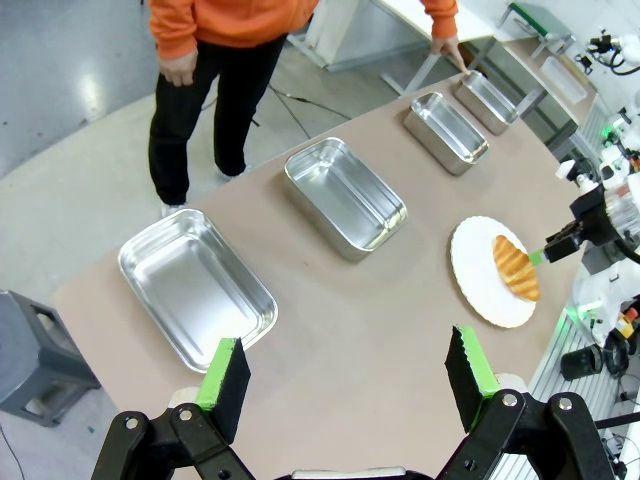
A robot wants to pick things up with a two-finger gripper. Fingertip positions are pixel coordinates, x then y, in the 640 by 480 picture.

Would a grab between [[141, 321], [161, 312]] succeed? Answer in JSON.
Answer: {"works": true}

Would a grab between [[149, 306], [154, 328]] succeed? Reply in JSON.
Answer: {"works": false, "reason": "too_narrow"}

